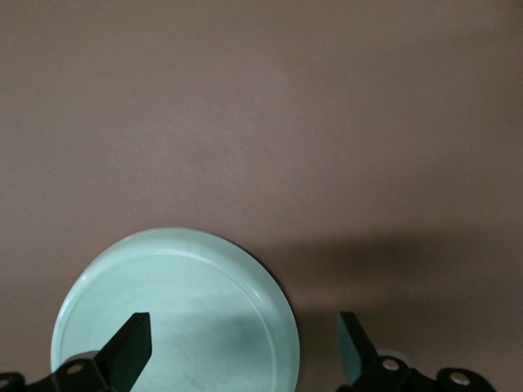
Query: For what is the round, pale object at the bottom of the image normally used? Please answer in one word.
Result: Serving
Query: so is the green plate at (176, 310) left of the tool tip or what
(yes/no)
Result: Yes
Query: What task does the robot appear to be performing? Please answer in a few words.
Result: Possibly reaching for a plate
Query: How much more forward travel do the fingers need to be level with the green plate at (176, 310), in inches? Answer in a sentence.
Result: The remaining forward travel before the fingers are even with the green plate at (176, 310) is 2.1 inches.
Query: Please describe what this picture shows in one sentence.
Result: The picture shows a pale mint-green plate on a plain brownish surface, with the two black fingers of a gripper visible at the bottom edge and a soft shadow to the right.
